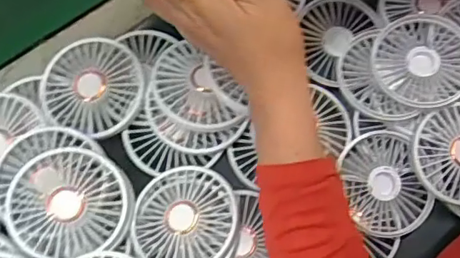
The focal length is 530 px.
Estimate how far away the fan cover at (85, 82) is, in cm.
46.1
